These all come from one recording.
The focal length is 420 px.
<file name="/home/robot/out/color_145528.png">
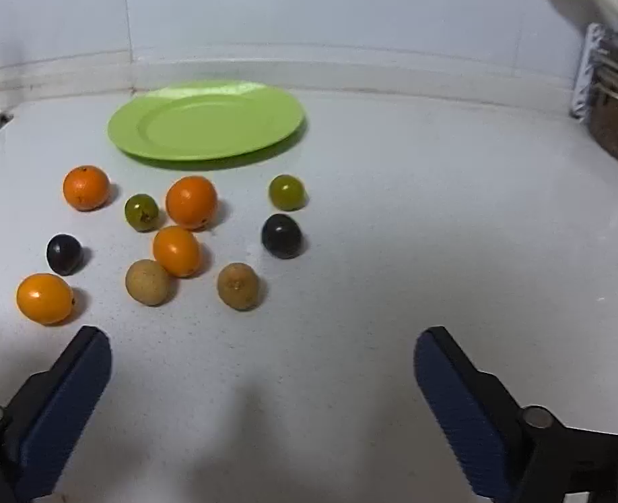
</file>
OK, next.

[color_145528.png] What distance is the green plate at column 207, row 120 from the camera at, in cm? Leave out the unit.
45.4
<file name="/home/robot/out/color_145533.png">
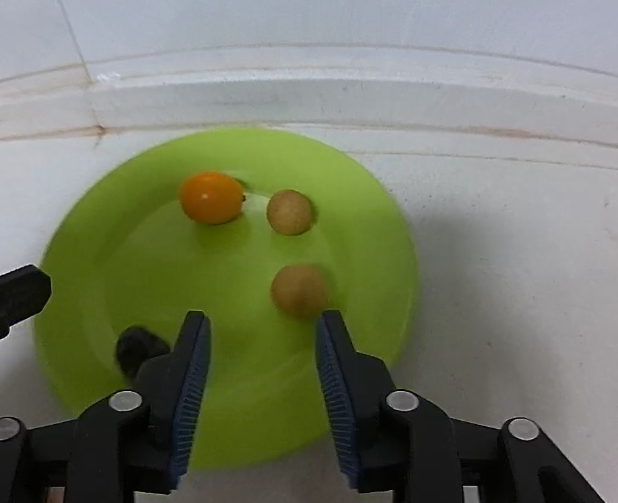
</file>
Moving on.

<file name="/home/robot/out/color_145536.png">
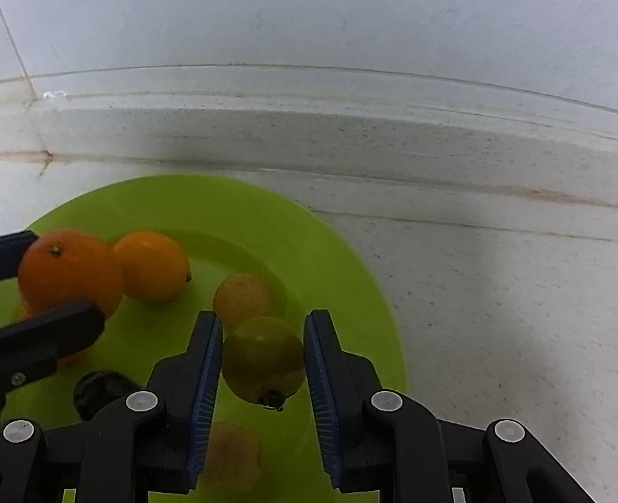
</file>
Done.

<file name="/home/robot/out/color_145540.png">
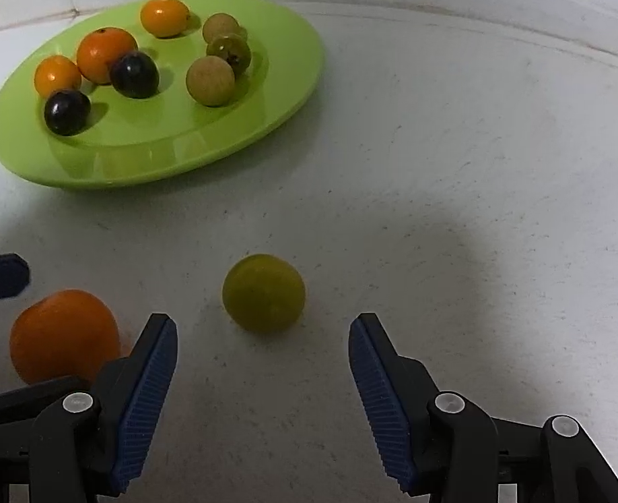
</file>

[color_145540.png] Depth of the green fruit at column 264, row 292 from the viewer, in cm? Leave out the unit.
13.9
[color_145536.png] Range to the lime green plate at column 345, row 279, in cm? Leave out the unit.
17.9
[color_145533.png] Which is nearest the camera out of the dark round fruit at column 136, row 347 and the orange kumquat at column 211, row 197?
dark round fruit
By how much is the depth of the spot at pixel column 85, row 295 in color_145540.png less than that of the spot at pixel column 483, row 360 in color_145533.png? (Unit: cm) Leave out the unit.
7.9
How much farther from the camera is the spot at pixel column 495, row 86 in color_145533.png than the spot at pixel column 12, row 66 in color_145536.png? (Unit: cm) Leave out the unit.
6.1
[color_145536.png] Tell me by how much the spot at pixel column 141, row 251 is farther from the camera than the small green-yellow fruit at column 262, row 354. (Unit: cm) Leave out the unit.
5.4
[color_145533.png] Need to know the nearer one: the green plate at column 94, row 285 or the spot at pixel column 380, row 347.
spot at pixel column 380, row 347
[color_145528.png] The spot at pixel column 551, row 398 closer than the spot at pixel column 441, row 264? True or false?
True
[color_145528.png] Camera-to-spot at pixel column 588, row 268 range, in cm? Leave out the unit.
29.8
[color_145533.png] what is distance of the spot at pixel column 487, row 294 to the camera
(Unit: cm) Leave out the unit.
22.7
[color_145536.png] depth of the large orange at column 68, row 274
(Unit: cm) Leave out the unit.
12.6
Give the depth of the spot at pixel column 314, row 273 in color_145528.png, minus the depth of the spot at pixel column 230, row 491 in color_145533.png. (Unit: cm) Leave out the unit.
11.1
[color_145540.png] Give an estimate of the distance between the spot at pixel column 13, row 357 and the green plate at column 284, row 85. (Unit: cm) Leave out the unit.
18.5
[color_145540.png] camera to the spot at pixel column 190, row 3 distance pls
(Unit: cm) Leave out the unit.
27.8
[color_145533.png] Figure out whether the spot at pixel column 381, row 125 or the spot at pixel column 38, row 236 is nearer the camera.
spot at pixel column 38, row 236
